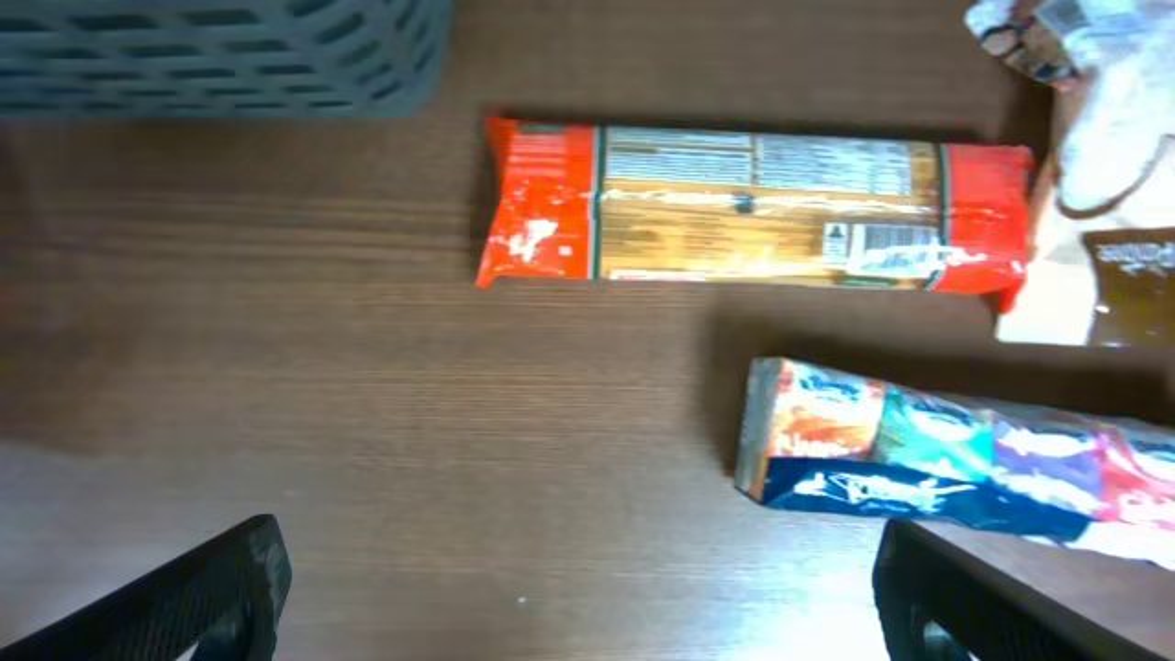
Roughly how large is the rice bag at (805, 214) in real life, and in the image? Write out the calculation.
Real size ≈ 27.7 cm
Endpoints: (499, 202), (1027, 224)
Size in the image = √((1027 - 499)² + (224 - 202)²) = 528 px
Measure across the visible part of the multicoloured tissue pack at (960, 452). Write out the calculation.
Real size ≈ 5.9 cm
Endpoints: (952, 520), (968, 398)
Size in the image = √((968 - 952)² + (520 - 398)²) = 123 px
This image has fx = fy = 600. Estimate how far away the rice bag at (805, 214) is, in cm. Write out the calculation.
Depth = focal length × real size / size in the image = 600 × 27.7 / 528 = 31.5 cm
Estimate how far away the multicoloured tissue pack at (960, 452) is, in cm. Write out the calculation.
Depth = focal length × real size / size in the image = 600 × 5.9 / 123 = 28.8 cm
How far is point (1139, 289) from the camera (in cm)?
32.8
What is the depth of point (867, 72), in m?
0.348
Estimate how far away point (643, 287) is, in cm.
34.1
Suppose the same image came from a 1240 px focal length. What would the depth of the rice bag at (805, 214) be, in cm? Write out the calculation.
Depth = focal length × real size / size in the image = 1240 × 27.7 / 528 = 65.1 cm
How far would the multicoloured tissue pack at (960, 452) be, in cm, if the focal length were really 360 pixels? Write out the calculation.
Depth = focal length × real size / size in the image = 360 × 5.9 / 123 = 17.3 cm
